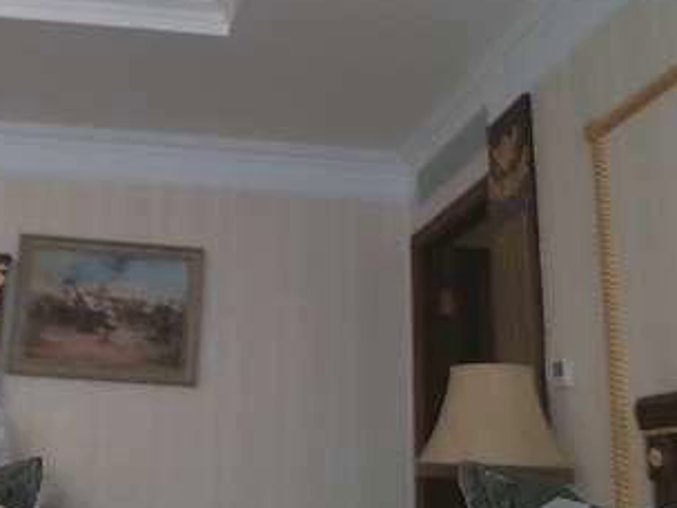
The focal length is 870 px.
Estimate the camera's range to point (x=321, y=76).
Point (x=321, y=76) sits about 344.2 centimetres away.
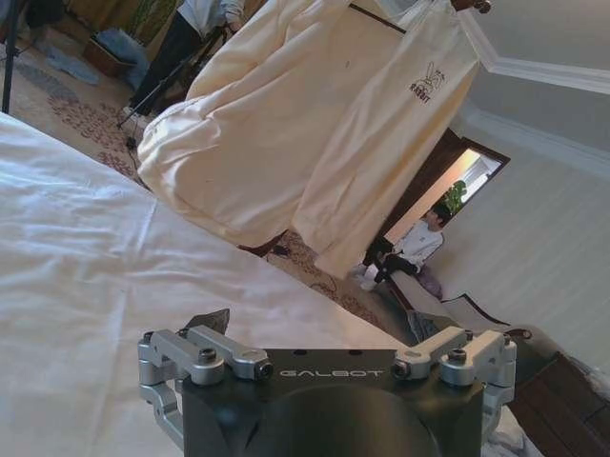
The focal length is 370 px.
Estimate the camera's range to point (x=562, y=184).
Point (x=562, y=184) sits about 370.6 centimetres away.
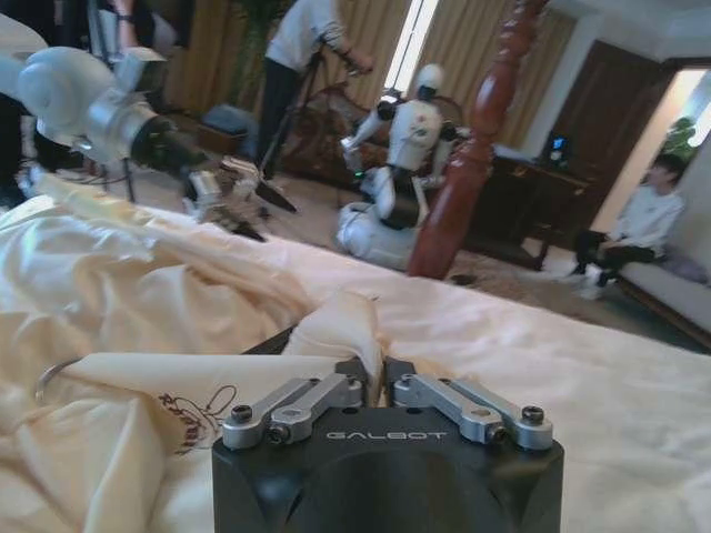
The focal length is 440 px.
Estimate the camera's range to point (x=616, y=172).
Point (x=616, y=172) sits about 455.9 centimetres away.
